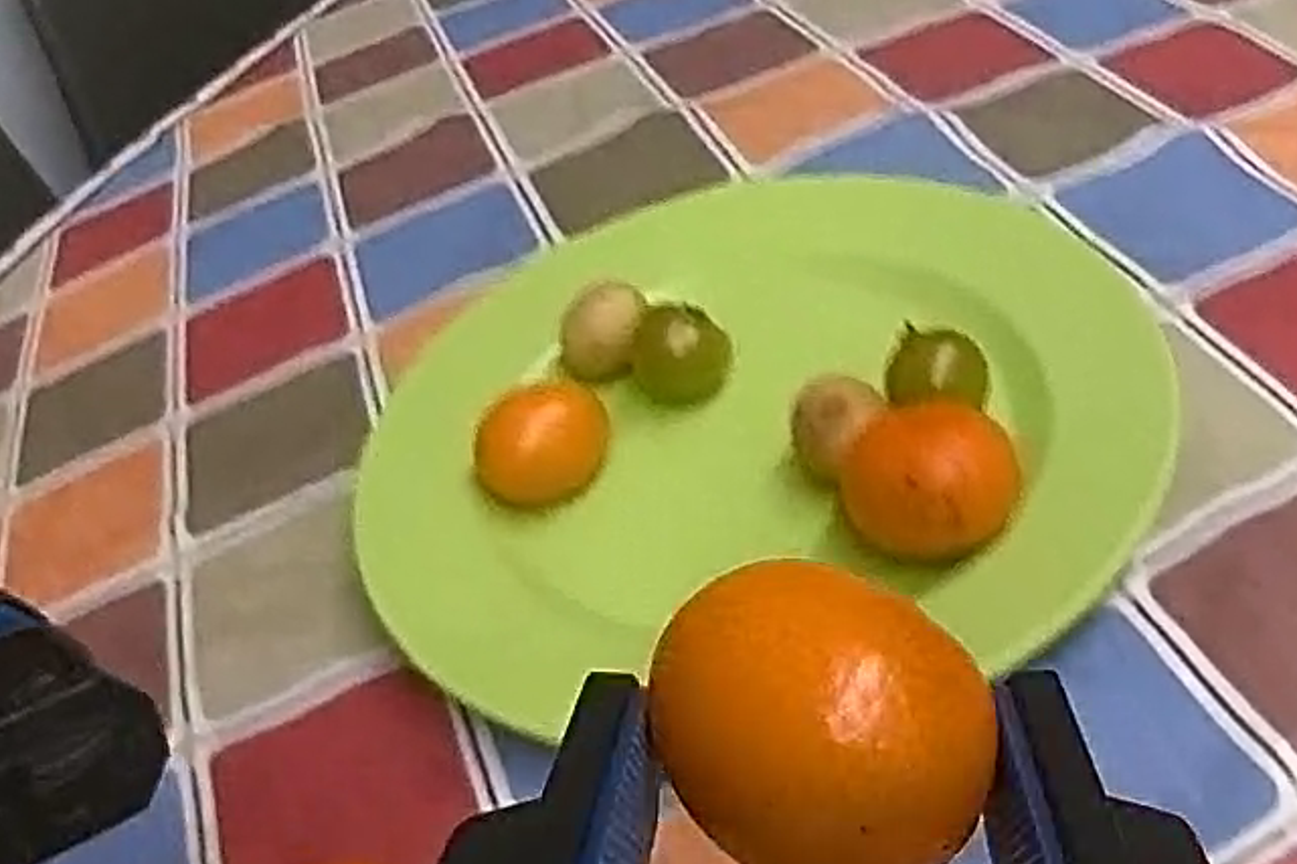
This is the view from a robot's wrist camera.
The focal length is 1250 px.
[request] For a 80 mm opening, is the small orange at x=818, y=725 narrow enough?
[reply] Yes.
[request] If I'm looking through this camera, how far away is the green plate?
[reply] Approximately 294 mm.
